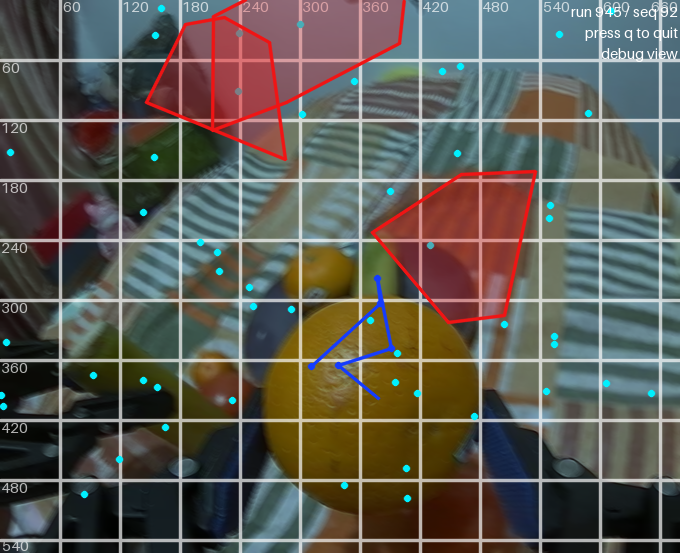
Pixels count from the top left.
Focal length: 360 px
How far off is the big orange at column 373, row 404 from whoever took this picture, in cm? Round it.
8 centimeters.

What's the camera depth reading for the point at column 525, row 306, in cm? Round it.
25 centimeters.

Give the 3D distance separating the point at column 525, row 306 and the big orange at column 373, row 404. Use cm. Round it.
21 centimeters.

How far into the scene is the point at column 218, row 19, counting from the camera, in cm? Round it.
124 centimeters.

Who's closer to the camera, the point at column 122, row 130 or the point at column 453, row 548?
The point at column 453, row 548.

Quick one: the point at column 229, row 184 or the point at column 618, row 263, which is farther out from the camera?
The point at column 229, row 184.

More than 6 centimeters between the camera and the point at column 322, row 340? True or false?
True.

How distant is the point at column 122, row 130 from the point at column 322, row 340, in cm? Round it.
164 centimeters.

